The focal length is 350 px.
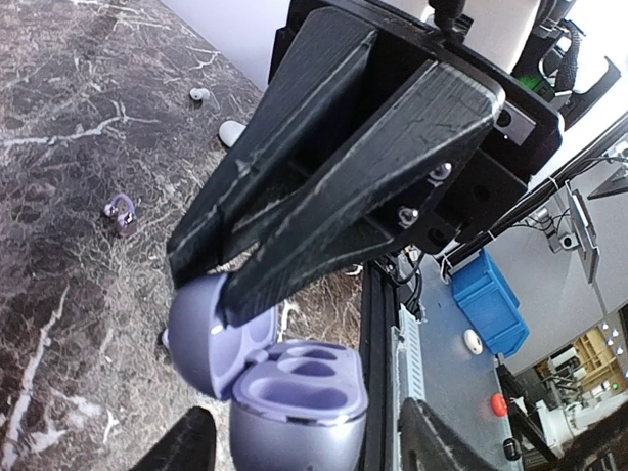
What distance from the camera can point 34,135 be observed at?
0.193m

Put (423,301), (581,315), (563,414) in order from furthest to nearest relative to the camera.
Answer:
(581,315) > (563,414) > (423,301)

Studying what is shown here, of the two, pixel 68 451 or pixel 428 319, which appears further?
pixel 428 319

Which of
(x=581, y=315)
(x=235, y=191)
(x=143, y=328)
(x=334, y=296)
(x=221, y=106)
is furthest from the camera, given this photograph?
(x=581, y=315)

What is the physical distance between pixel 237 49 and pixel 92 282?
2.140ft

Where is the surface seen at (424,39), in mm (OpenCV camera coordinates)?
(32, -55, 86)

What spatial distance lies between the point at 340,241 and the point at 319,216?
0.030 m

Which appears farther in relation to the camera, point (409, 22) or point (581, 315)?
point (581, 315)

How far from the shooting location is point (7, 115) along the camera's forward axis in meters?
0.178

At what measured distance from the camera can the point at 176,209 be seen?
274 mm

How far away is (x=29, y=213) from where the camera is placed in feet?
0.539

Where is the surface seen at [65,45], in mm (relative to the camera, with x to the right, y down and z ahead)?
(-261, -203, 269)

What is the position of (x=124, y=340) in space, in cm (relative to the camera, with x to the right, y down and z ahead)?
(-10.8, 6.0, 17.5)

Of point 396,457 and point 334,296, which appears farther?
point 334,296

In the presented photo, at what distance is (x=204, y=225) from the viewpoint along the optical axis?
67 millimetres

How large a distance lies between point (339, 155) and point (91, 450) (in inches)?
6.73

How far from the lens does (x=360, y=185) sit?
0.229 feet

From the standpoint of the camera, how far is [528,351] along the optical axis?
48.47 inches

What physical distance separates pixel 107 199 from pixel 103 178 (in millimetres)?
20

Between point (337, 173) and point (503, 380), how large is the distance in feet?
2.787

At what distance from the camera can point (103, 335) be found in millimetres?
166

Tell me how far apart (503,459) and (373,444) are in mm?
392

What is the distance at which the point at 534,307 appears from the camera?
3.674ft
